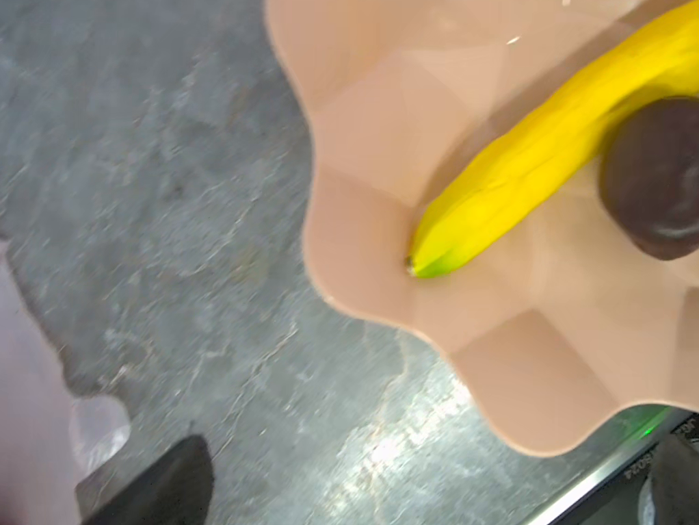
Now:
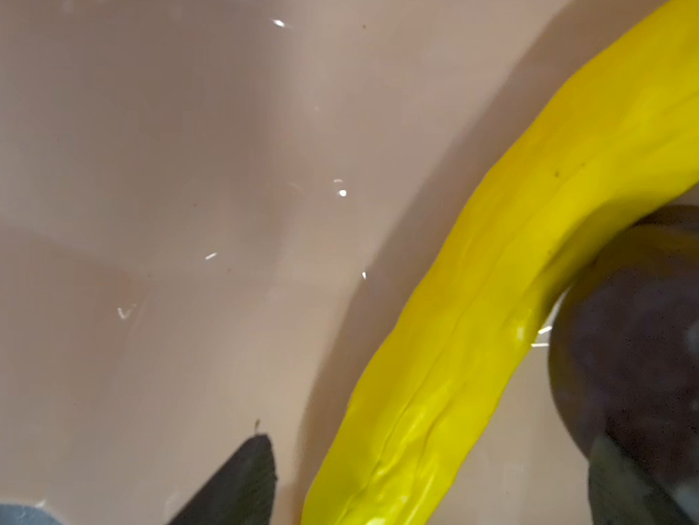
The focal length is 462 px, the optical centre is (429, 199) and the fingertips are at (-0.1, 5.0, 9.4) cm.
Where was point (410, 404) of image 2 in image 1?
[519, 154]
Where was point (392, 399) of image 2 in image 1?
[511, 148]
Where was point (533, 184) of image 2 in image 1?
[618, 60]
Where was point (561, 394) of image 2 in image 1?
[604, 184]
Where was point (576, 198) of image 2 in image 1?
[640, 72]
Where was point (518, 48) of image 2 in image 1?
[620, 12]
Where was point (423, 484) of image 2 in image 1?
[514, 201]
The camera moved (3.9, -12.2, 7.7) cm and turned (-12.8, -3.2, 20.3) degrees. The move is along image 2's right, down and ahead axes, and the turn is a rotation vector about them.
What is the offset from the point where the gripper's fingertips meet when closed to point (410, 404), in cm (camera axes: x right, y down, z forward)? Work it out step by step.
In image 1: (519, 154)
Lens distortion: small
With the camera's turn undone = (519, 154) rotated by (12.8, 3.2, -20.3) degrees = (510, 11)
Parallax in y = 11 - 404 = -393 px
Pixels from centre = 11 - 199 = -188 px
Depth = (focal length · move down - pixels from centre · move ahead) / parallax = (462 · (-12.2) - (-188) · 7.7) / (-393) = (-5636.4 - (-1447.6)) / (-393) = -4188.8 / (-393) = 10.7 cm
Right of the camera ≈ -0.5 cm
Down from the camera ≈ 4.4 cm
From the fingertips = (right, down, depth) - fingertips = (-0.5, 4.4, 10.7) - (-0.1, 5.0, 9.4) = (-0.4, -0.6, 1.3) cm
Would the fingertips close on that exact spot? maybe
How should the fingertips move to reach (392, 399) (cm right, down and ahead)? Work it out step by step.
In image 1: (511, 148)
Lens distortion: small
With the camera's turn undone = (511, 148) rotated by (12.8, 3.2, -20.3) degrees = (500, 7)
Parallax in y = 7 - 399 = -392 px
Pixels from centre = 7 - 199 = -192 px
Depth = (focal length · move down - pixels from centre · move ahead) / parallax = (462 · (-12.2) - (-192) · 7.7) / (-392) = (-5636.4 - (-1478.4)) / (-392) = -4158 / (-392) = 10.6 cm
Right of the camera ≈ -0.9 cm
Down from the camera ≈ 4.3 cm
From the fingertips = (right, down, depth) - fingertips = (-0.9, 4.3, 10.6) - (-0.1, 5.0, 9.4) = (-0.8, -0.7, 1.2) cm
Would the fingertips close on that exact spot? maybe
